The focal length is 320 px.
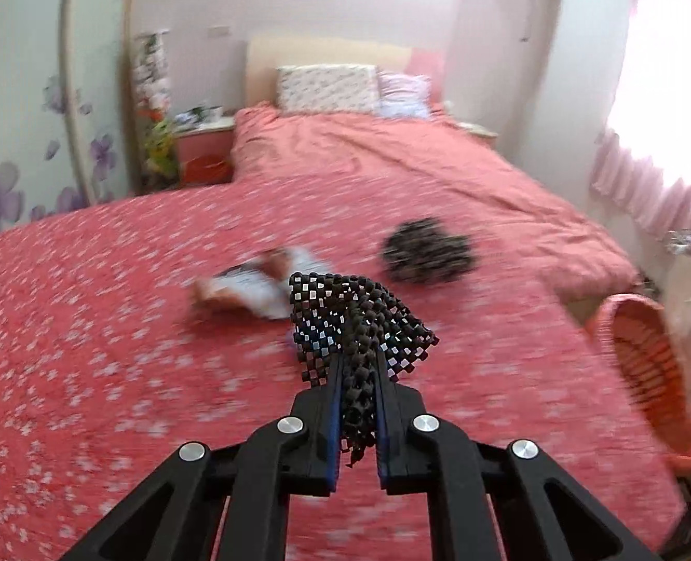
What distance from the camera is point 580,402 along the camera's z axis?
19.4 centimetres

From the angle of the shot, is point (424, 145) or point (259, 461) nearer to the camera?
point (259, 461)

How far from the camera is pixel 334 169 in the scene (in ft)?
3.763

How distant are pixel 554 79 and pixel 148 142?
11.019ft

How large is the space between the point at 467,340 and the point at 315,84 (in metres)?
2.023

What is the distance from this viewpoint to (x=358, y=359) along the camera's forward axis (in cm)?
11.5

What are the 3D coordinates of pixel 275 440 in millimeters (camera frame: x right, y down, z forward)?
(-17, 39, 70)

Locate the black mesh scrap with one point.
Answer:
(354, 324)

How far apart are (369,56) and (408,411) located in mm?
2396

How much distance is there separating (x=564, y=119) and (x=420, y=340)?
10.078 feet

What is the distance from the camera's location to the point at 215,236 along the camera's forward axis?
1.063 feet

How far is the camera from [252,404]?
0.187 meters

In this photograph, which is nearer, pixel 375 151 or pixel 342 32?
pixel 375 151

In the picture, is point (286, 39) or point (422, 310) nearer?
point (422, 310)

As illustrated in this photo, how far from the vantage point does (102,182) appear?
1386 mm

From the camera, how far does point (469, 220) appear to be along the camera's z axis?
1.309 feet

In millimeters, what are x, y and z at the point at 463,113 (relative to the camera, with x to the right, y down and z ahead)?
(1013, -1461, 2394)

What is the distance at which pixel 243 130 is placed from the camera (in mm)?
1573
